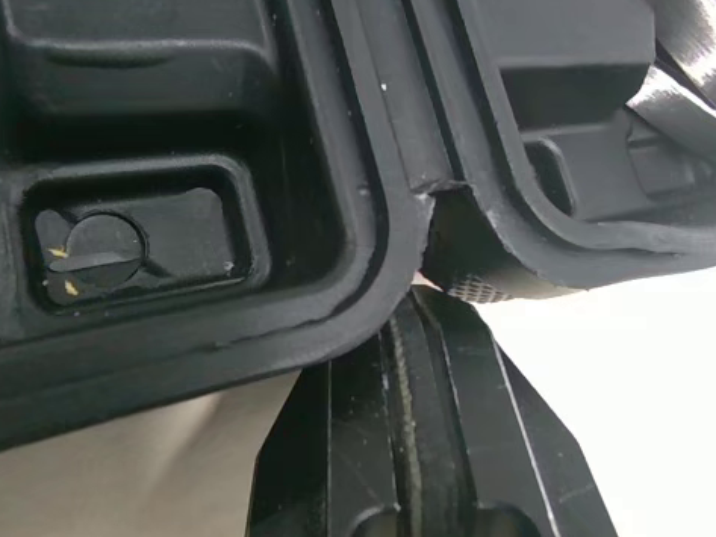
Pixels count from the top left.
[INFO] depth to the surface at (211, 233) (cm): 7.5
[INFO] depth to the surface at (11, 152) (cm): 6.5
[INFO] depth to the surface at (398, 409) (cm): 6.5
[INFO] depth to the surface at (389, 109) (cm): 6.7
[INFO] depth to the surface at (572, 230) (cm): 6.9
[INFO] depth to the surface at (483, 333) (cm): 7.6
